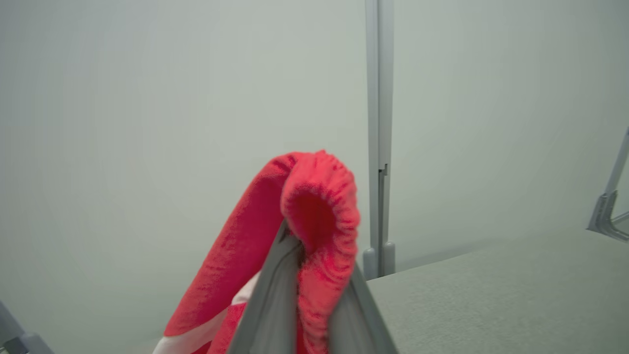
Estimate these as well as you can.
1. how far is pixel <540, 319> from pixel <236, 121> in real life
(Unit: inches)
25.3 inches
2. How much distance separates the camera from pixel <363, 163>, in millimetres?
660 millimetres
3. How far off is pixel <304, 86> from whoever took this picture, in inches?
21.5 inches
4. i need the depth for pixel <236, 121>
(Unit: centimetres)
53.2 centimetres
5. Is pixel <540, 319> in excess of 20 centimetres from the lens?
yes
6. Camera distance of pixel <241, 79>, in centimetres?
50.6 centimetres
